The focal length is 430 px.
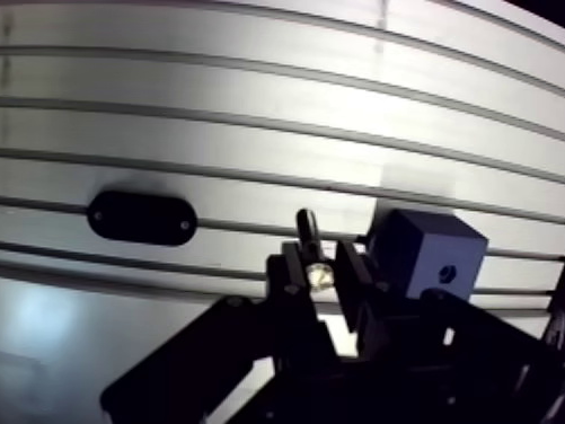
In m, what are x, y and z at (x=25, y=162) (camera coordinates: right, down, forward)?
(-0.242, -0.048, 0.357)

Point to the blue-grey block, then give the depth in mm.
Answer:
[429,243], 363 mm

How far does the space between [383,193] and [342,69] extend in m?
0.130

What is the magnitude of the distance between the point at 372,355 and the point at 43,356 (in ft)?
1.419

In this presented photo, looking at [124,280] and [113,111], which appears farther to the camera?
[124,280]

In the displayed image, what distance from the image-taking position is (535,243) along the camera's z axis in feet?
1.541

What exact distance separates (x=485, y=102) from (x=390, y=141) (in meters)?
0.114

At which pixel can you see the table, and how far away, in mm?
(215, 135), 378 mm

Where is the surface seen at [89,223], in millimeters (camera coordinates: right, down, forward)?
(-178, 11, 374)

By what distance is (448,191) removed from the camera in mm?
427

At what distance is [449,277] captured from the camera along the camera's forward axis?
15.04 inches

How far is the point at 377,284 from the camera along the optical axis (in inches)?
5.63

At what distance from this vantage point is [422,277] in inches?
14.66

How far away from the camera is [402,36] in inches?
14.84

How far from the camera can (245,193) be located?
399 mm

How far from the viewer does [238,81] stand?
14.36 inches

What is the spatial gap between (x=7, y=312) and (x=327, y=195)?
14.22 inches

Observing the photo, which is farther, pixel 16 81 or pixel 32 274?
pixel 32 274

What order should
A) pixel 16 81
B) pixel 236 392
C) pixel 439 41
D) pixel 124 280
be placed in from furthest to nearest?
pixel 236 392, pixel 124 280, pixel 439 41, pixel 16 81
